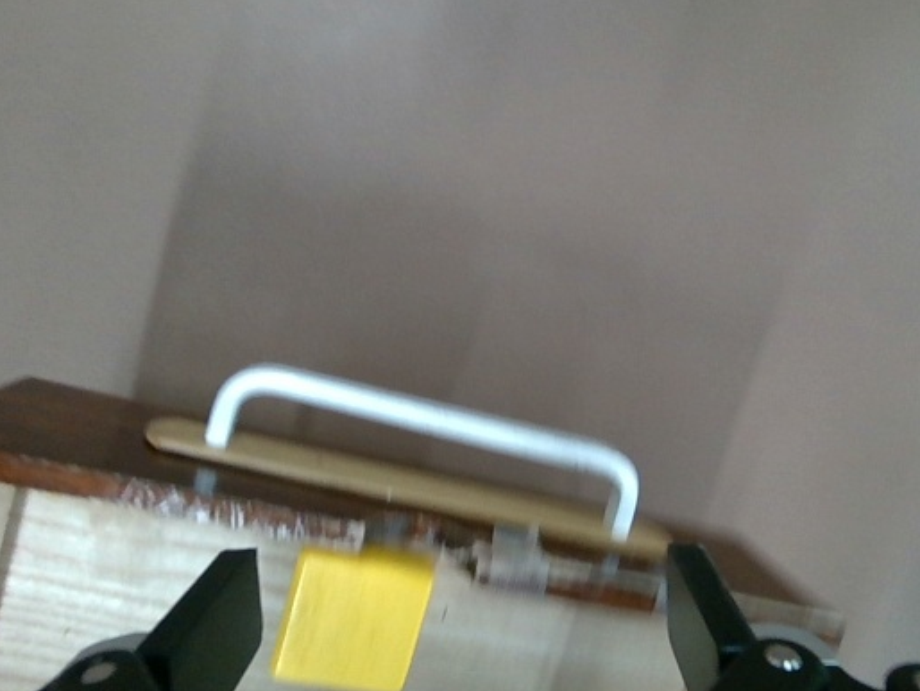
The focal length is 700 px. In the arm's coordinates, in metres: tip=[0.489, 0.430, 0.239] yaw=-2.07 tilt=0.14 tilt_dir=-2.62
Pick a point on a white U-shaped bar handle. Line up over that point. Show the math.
White U-shaped bar handle: at (494, 434)
Going straight down, the gripper lands at: (446, 420)
Gap right in the image ≈ 0.018 m
Gap up in the image ≈ -0.006 m
Image right, in the arm's axes = (cos(yaw), sin(yaw)) = (cos(-2.07), sin(-2.07)) = (-0.479, -0.878)
Image up, in the arm's axes = (-sin(yaw), cos(yaw)) = (0.878, -0.479)
Move = gap right * image right + gap up * image up = 0.018 * (-0.479, -0.878) + (-0.006) * (0.878, -0.479) = (-0.014, -0.013) m
New position = tip + move = (0.489, 0.430) + (-0.014, -0.013) = (0.475, 0.417) m
Length of the move = sqrt((-0.014)^2 + (-0.013)^2) = 0.019 m
Lined up before the move (within 0.02 m)? 0.019 < 0.02, so yes
